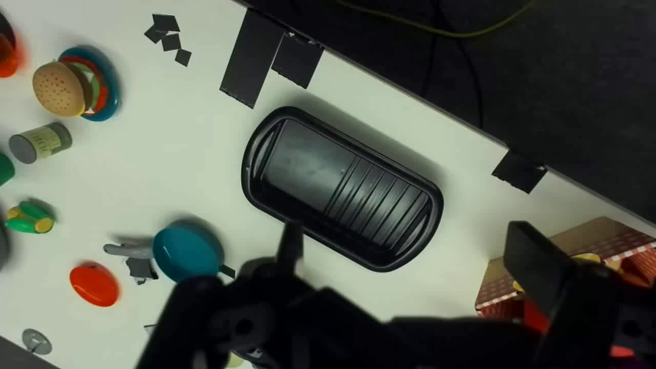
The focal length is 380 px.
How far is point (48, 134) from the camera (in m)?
0.539
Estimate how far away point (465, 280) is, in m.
0.514
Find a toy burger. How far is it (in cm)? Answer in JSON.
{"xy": [67, 86], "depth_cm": 46.0}
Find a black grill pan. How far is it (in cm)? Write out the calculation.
Location: (340, 187)
Edges: (248, 141), (429, 241)
Apparent size = √((429 − 248)² + (241 − 141)²) = 207 px
True size ≈ 25.8 cm
Distance from the camera = focal length × true size ÷ apparent size = 380 × 25.8 ÷ 207 = 47.4 cm
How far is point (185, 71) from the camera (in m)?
0.479
